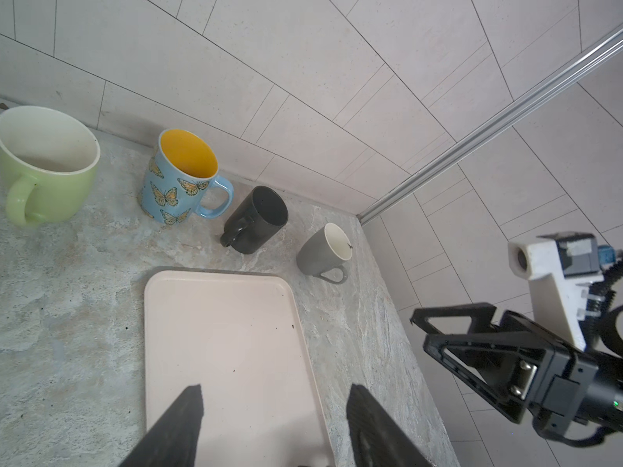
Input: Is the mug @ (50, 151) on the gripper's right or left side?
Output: Left
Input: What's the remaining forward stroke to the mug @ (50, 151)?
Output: 260 mm
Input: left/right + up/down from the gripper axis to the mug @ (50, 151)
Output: 257 mm left, 47 mm up
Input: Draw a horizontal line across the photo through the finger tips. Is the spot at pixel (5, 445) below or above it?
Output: Below
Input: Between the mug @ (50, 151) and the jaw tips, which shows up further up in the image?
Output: The mug @ (50, 151)
